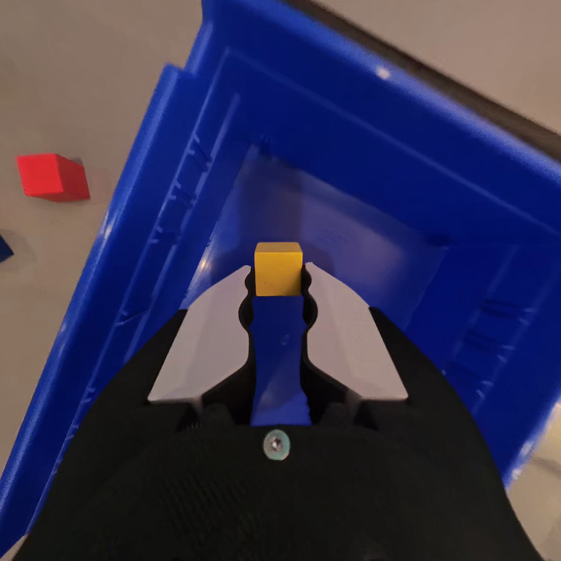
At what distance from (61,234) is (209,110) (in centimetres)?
16.3

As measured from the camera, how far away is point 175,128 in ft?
0.317

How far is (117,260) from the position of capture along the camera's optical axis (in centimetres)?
10.1

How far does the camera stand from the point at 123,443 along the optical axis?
5.4 cm

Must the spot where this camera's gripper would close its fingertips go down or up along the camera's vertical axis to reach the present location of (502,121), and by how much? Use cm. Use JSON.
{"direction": "up", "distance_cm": 12.3}

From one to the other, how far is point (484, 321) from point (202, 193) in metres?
0.193

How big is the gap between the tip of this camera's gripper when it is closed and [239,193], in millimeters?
81

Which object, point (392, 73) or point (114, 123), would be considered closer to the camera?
point (392, 73)

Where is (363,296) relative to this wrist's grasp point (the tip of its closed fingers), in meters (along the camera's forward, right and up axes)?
(0.057, 0.072, -0.020)

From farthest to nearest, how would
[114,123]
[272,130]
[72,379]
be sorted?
[114,123]
[272,130]
[72,379]

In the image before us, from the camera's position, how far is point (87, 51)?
171mm

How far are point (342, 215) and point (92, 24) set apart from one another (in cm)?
22.8

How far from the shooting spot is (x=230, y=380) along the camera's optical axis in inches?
2.68

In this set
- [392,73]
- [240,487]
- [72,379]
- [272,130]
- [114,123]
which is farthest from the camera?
[114,123]

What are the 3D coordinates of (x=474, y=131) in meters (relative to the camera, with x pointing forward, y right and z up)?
(0.093, 0.077, 0.059)

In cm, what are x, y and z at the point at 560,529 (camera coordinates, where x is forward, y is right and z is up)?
(24.6, 29.3, -26.0)

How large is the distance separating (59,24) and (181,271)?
196 millimetres

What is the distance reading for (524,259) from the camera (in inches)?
5.69

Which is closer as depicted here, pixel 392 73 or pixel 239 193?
pixel 392 73

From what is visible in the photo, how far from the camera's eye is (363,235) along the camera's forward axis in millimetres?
195

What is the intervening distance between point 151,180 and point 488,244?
0.691 feet

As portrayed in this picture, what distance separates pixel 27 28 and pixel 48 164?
0.106 metres

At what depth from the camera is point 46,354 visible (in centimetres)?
19.8

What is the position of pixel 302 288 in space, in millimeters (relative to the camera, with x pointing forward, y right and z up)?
(128, 12, -5)

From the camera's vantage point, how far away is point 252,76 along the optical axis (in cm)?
11.2

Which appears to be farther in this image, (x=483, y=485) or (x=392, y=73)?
(x=392, y=73)

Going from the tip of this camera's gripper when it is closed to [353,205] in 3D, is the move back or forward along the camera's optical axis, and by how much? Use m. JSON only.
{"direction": "forward", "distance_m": 0.046}
